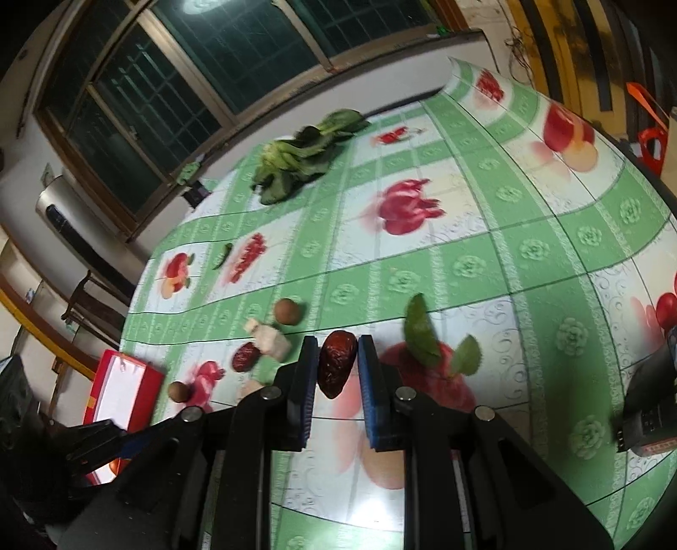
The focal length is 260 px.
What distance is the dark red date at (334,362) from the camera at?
Approximately 114 millimeters.
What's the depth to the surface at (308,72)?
Approximately 968 millimeters.
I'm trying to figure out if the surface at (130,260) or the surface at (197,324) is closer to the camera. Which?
The surface at (197,324).
